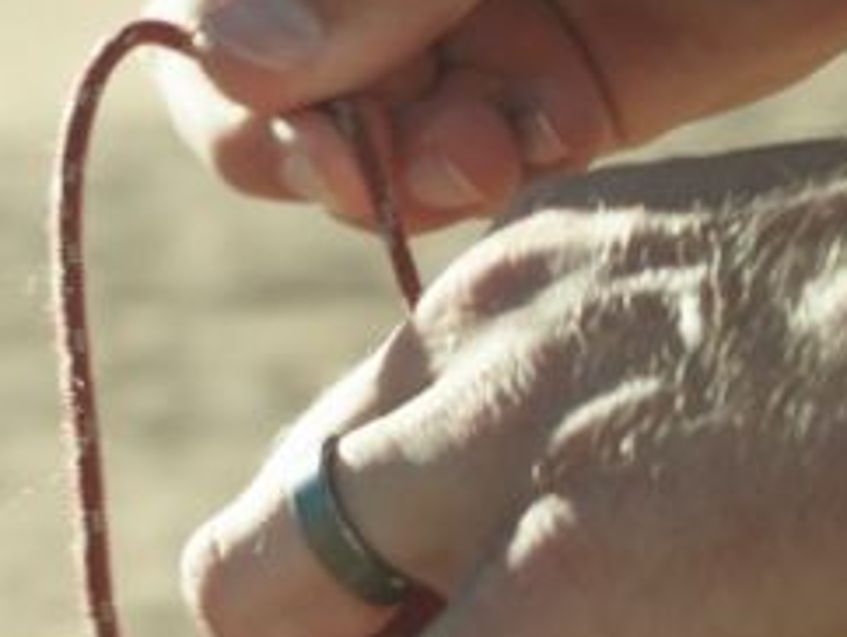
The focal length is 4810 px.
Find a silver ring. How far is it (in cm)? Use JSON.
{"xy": [341, 537], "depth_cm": 65.8}
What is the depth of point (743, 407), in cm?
63.0
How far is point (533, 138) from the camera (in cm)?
82.0
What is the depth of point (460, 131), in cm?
80.5
